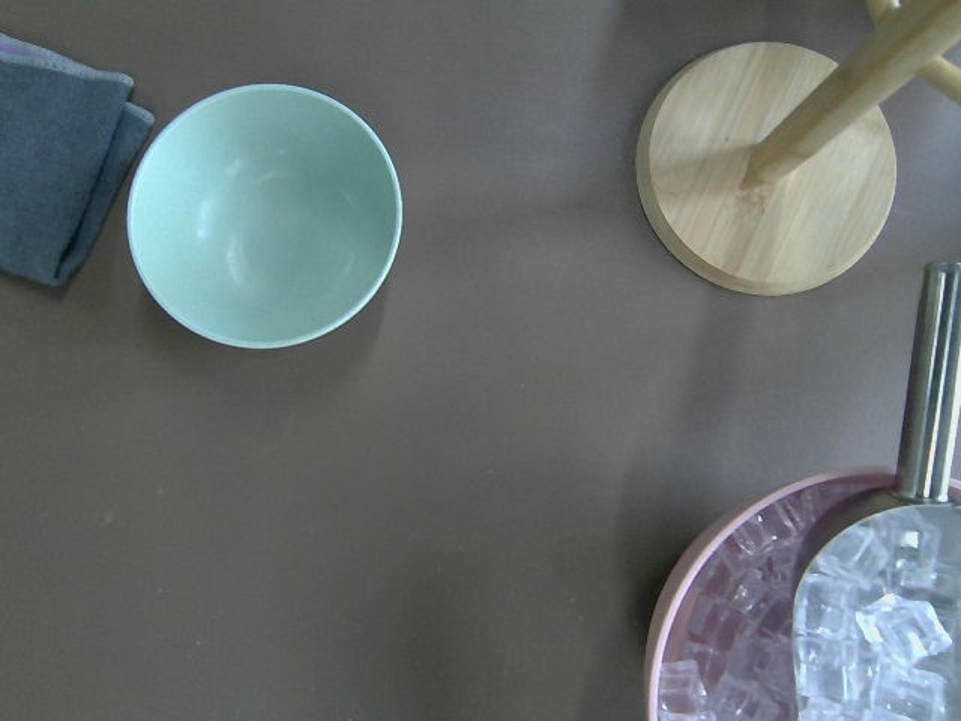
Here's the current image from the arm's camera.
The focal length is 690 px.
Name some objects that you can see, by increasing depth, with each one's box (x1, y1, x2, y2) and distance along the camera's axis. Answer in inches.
1. clear ice cube: [871, 664, 947, 721], 11.2 in
2. clear ice cube: [794, 635, 871, 704], 11.4 in
3. metal scoop: [793, 263, 961, 721], 11.5 in
4. clear ice cube: [856, 593, 952, 665], 11.5 in
5. clear ice cube: [814, 524, 892, 587], 11.5 in
6. clear ice cube: [794, 574, 859, 640], 11.6 in
7. clear ice cube: [875, 506, 941, 566], 11.7 in
8. pink bowl: [644, 469, 895, 721], 12.7 in
9. clear ice cube: [733, 503, 799, 557], 12.7 in
10. clear ice cube: [727, 635, 794, 701], 12.8 in
11. clear ice cube: [658, 659, 707, 713], 12.9 in
12. clear ice cube: [731, 568, 769, 613], 13.1 in
13. clear ice cube: [682, 640, 728, 688], 13.5 in
14. clear ice cube: [688, 595, 746, 650], 13.8 in
15. wooden mug stand: [637, 0, 961, 296], 15.1 in
16. dark gray cloth: [0, 35, 153, 285], 15.4 in
17. mint green bowl: [128, 84, 402, 348], 15.4 in

